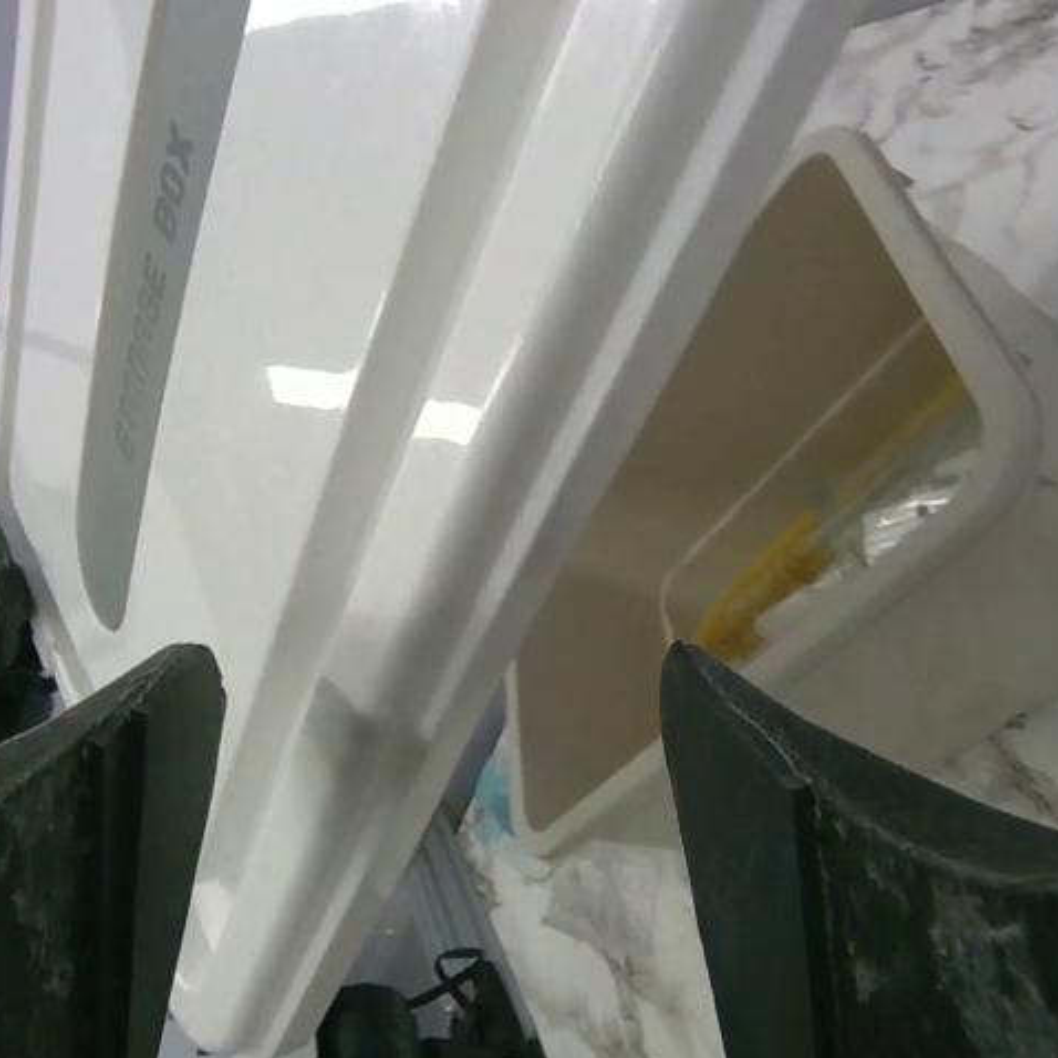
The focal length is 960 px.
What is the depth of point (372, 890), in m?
0.168
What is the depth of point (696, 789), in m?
0.124
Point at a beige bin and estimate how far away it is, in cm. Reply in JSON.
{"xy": [862, 443], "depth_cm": 49.7}
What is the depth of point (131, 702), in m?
0.113
